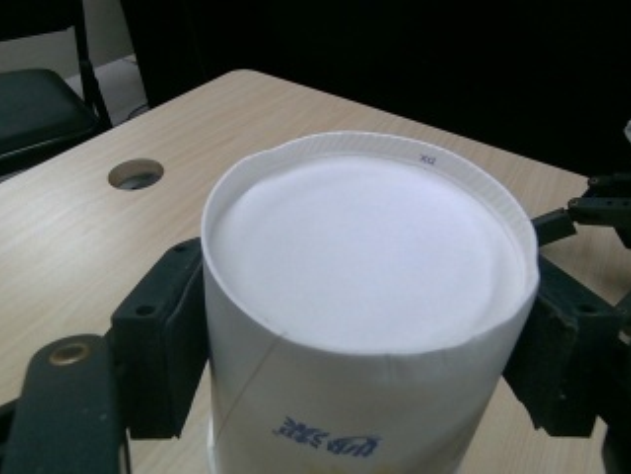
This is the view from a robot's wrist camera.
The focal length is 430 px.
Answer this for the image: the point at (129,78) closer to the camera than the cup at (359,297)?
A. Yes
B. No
B. No

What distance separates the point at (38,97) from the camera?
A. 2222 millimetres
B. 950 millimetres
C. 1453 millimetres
B. 950 millimetres

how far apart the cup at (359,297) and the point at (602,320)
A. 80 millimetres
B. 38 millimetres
B. 38 millimetres

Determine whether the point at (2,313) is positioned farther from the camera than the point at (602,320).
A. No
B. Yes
B. Yes

